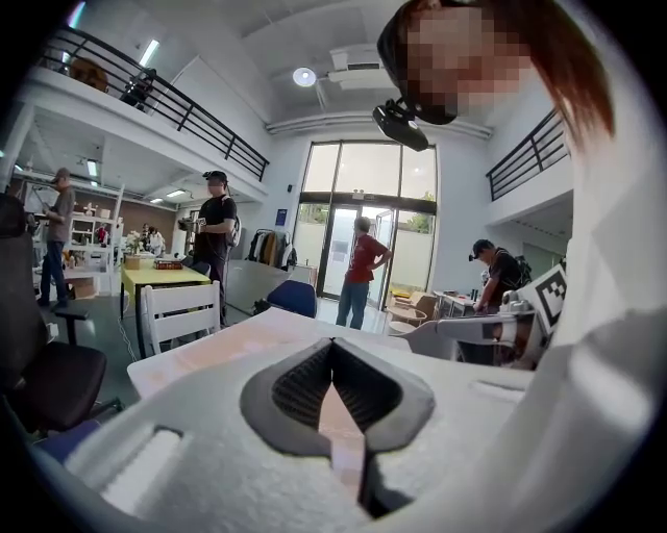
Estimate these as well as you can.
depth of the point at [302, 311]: 1.18 meters
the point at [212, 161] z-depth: 2.37 meters
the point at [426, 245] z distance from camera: 3.43 meters
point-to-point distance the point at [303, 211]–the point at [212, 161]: 2.53 meters
